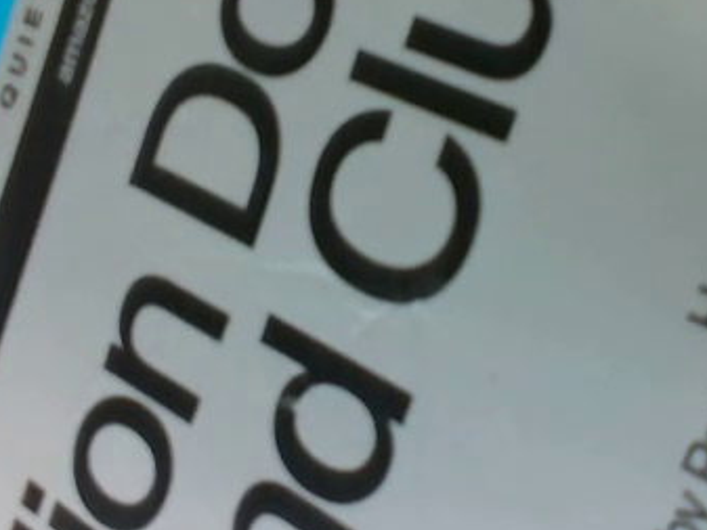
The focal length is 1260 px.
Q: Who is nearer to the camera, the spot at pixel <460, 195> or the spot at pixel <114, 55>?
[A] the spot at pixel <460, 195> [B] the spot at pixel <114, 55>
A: [A] the spot at pixel <460, 195>
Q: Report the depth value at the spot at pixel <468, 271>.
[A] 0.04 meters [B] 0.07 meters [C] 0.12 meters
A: [C] 0.12 meters
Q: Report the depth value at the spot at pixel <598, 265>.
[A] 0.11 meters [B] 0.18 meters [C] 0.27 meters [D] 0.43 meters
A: [A] 0.11 meters
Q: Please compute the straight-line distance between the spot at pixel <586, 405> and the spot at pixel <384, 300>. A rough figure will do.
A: 0.02 meters
